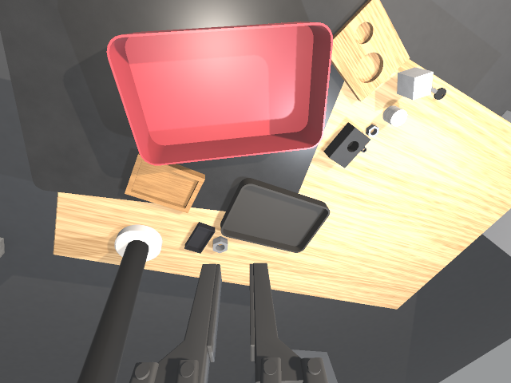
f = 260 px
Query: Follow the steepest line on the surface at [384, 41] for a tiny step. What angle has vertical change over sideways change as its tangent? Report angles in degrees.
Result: 0
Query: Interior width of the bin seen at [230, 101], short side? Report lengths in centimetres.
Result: 16.1
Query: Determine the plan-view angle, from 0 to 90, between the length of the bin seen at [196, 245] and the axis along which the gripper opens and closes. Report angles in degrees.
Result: 58
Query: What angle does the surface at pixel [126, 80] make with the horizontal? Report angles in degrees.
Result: 90
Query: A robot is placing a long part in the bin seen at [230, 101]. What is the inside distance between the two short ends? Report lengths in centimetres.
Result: 26.8
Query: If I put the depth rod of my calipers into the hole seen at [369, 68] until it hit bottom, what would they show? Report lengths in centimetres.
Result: 1.0
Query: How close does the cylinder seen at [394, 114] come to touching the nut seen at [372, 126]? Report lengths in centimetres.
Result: 1.6
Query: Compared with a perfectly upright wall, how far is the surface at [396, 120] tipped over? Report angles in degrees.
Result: 89
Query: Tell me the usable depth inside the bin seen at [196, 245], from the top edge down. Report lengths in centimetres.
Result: 1.2
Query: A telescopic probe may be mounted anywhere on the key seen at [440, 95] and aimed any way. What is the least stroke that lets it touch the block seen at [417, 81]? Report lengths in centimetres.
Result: 1.8
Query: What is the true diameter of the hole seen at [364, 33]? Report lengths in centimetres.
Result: 2.8
